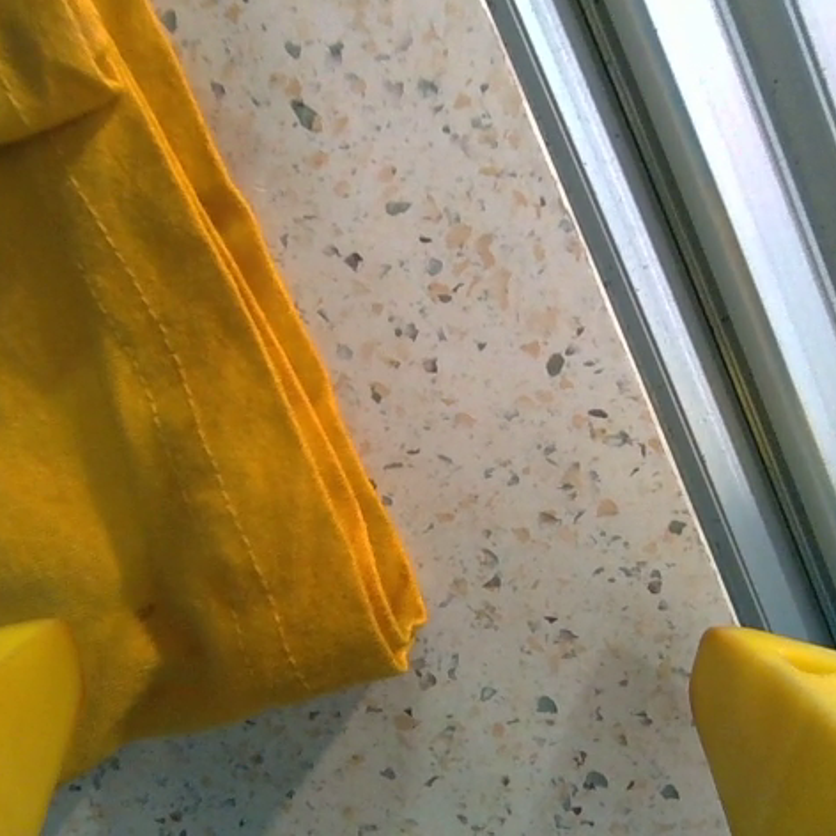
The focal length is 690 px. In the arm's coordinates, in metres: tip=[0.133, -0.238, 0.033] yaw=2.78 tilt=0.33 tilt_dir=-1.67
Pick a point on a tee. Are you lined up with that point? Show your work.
Tee: pixel (20, 340)
Where the gripper would land: (386, 643)
Offset right in the picture ~ -0.060 m
Offset up in the picture ~ 0.043 m
Picture right, in the arm's axes = (cos(yaw), sin(yaw)) = (cos(2.78), sin(2.78)) = (-0.935, 0.354)
Picture up, in the arm's axes = (-sin(yaw), cos(yaw)) = (-0.354, -0.935)
Move = offset right * picture right + offset up * picture up = -0.060 * (-0.935, 0.354) + 0.043 * (-0.354, -0.935) = (0.041, -0.061) m
New position = tip + move = (0.133, -0.238) + (0.041, -0.061) = (0.174, -0.299) m
Distance to move = sqrt(0.041**2 + (-0.061)**2) = 0.073 m
Lined up (within 0.02 m)? 0.073 >= 0.02, so no
